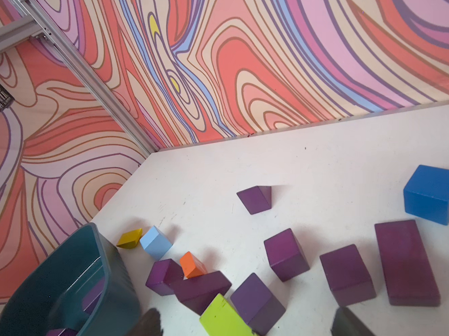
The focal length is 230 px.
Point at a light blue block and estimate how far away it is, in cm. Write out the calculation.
Position in the image: (154, 243)
Edges: (145, 234), (165, 253)
Span in pixels = √((165 - 145)² + (253 - 234)²) = 28 px
Actual span ≈ 4.0 cm
Depth = focal length · actual span / span in pixels = 230 · 4.0 / 28 = 32.9 cm
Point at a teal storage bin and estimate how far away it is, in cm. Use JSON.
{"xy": [44, 306], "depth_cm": 38.1}
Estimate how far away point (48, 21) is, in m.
0.553
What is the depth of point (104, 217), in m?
0.560
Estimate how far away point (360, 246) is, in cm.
20.8
